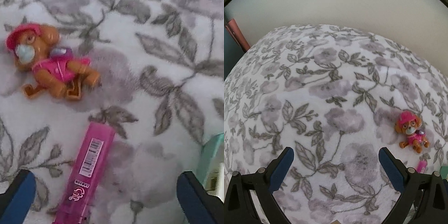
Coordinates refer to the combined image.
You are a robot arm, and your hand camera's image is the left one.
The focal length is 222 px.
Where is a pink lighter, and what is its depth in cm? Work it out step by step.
Pixel: (84, 177)
Edge pixels: (70, 173), (98, 183)
Span in the image = √((98 − 70)² + (183 − 173)²) = 30 px
Physical span ≈ 2.0 cm
Depth = focal length × physical span ÷ span in the image = 222 × 2.0 ÷ 30 = 14.8 cm
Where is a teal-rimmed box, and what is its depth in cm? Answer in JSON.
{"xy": [212, 147], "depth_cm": 12.8}
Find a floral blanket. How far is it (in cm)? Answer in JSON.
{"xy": [172, 32], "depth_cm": 19.4}
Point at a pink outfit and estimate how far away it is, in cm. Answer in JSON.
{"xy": [52, 68], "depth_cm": 16.1}
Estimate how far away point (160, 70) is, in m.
0.17
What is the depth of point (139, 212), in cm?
14.2
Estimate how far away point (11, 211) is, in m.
0.08
